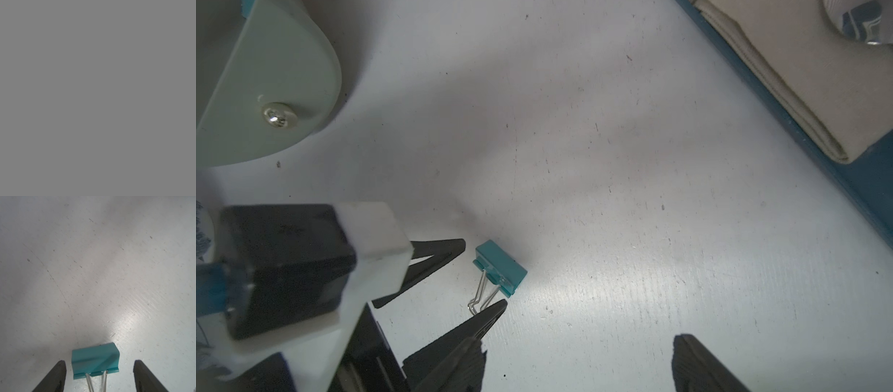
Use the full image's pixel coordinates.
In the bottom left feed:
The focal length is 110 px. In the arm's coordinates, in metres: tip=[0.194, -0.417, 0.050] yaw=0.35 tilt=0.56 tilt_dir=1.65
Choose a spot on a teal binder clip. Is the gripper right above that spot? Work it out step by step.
Teal binder clip: pixel (94, 358)
Where the gripper would land: (92, 357)
Error right in the picture: about 0.002 m
Error up in the picture: about -0.002 m
Picture right, in the arm's axes = (cos(yaw), sin(yaw)) = (cos(0.35), sin(0.35)) = (0.939, 0.343)
Picture up, in the arm's axes = (-sin(yaw), cos(yaw)) = (-0.343, 0.939)
Move = error right * picture right + error up * picture up = 0.002 * (0.939, 0.343) + (-0.002) * (-0.343, 0.939) = (0.003, -0.001) m
Goal = tip + move = (0.194, -0.417) + (0.003, -0.001) = (0.197, -0.418) m
Distance to move = sqrt(0.003^2 + (-0.001)^2) = 0.003 m
Lined up (within 0.02 m)? 0.003 < 0.02, so yes
